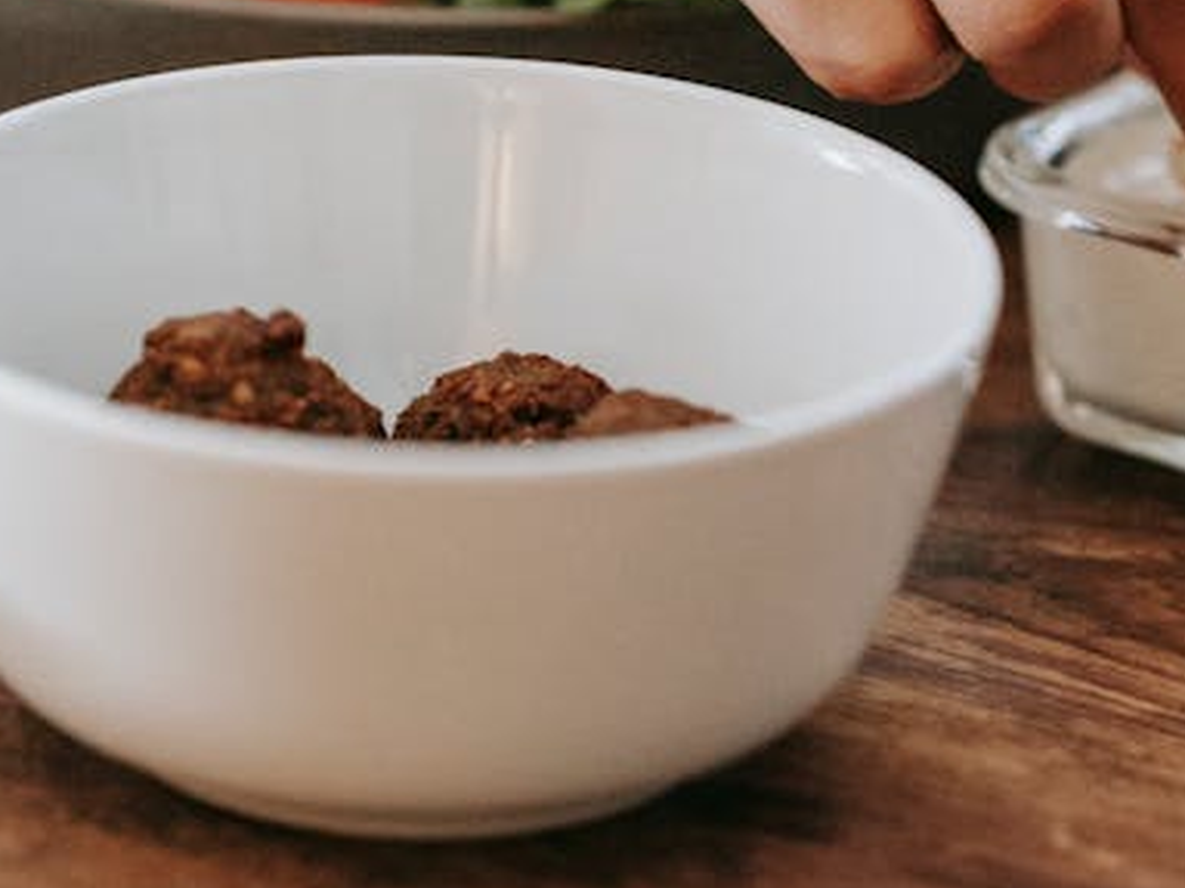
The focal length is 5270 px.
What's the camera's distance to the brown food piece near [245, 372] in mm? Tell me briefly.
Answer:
The z-distance from the camera to the brown food piece near [245, 372] is 706 mm.
